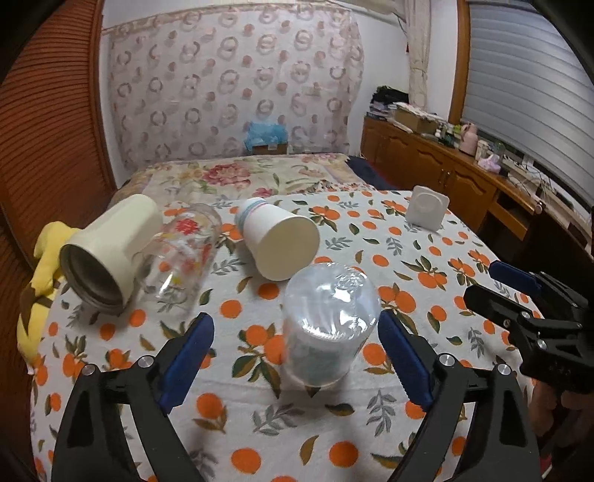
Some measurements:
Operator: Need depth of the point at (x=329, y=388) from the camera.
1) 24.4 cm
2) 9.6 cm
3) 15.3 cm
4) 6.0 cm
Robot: 3) 15.3 cm
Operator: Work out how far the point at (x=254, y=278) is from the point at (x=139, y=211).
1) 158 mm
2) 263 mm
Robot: 1) 158 mm
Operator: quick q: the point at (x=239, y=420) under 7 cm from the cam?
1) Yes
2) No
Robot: 2) No
